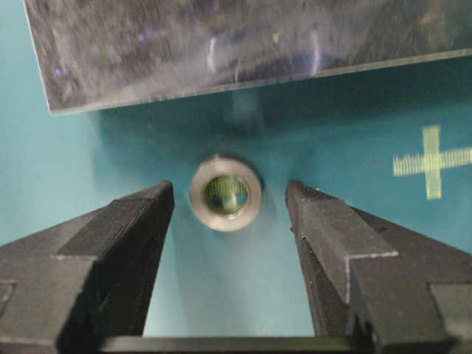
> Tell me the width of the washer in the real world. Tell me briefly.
Looks like 26 millimeters.
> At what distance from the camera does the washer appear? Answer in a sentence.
It's 172 millimeters away.
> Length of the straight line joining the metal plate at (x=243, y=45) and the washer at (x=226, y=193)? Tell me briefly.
Looks like 56 millimeters.
